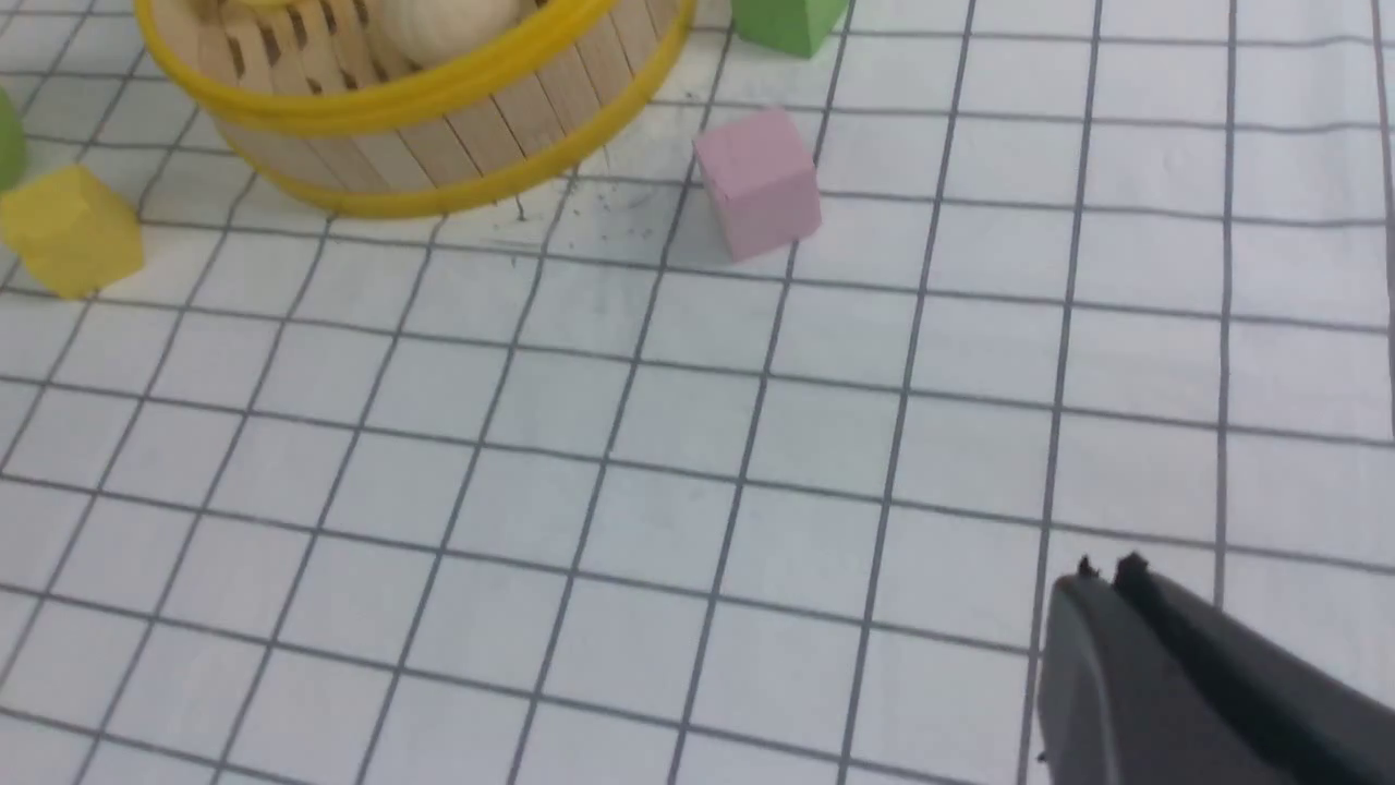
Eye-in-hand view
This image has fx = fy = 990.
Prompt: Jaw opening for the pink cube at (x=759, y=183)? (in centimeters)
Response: ~4 cm

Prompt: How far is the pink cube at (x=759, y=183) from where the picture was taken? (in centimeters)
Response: ~33 cm

